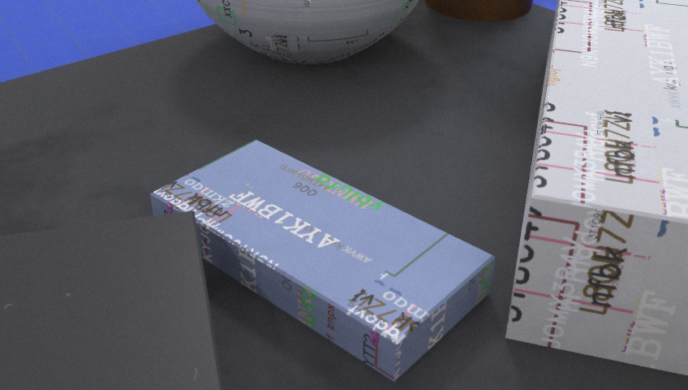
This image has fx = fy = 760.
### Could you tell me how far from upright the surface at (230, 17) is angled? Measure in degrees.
23°.

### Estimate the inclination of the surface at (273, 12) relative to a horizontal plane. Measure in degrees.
77°.

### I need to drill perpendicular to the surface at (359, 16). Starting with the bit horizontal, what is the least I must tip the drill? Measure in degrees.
19°.

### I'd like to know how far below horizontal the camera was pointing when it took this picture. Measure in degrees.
34°.

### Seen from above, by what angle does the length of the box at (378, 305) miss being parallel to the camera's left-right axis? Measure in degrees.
41°.

